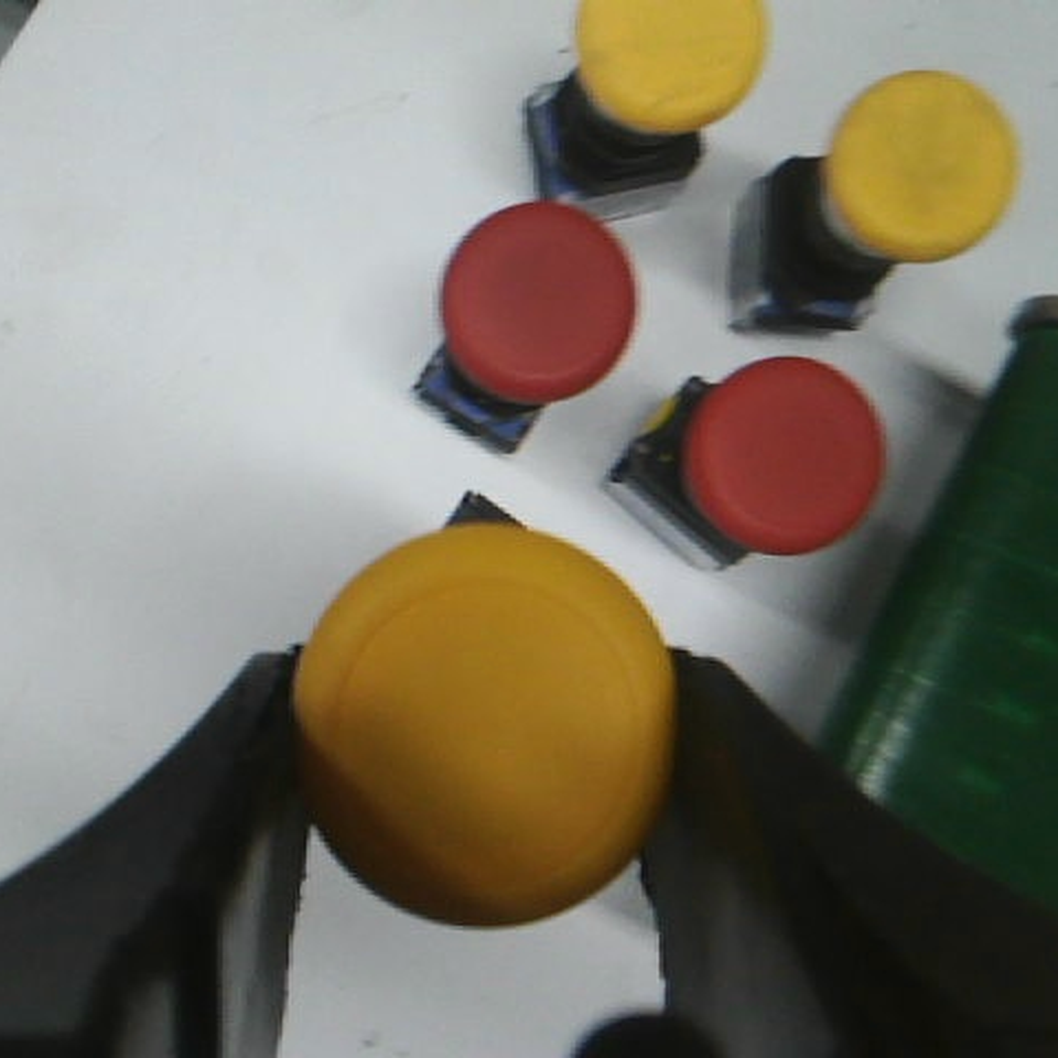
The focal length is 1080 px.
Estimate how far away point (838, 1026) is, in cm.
7.3
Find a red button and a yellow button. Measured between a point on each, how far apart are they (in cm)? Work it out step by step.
Red button: at (536, 287), depth ≈ 20.3 cm
Yellow button: at (488, 721), depth ≈ 11.0 cm
Offset across the image ≈ 6.2 cm
Depth offset = 20.3 - 11.0 = 9.3 cm
Distance = √(offset across the image² + depth offset²) = √(6.2² + 9.3²) = 11.2 cm
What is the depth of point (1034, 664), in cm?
21.5
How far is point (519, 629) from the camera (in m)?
0.112
